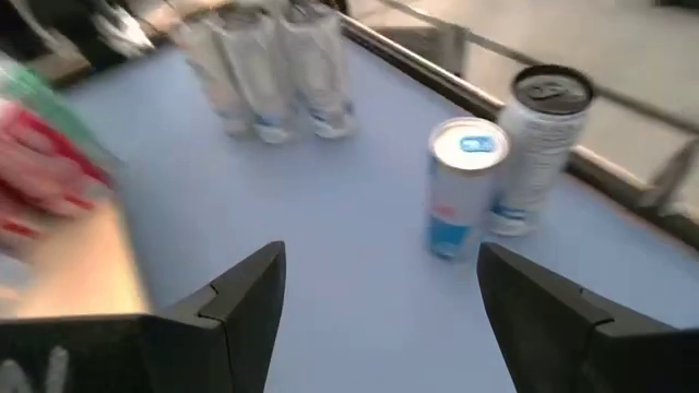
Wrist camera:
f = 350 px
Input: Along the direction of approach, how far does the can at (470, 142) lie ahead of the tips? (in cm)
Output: 15.1 centimeters
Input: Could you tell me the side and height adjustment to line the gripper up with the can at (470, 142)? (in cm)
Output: 7.1 centimeters right; 0.4 centimeters up
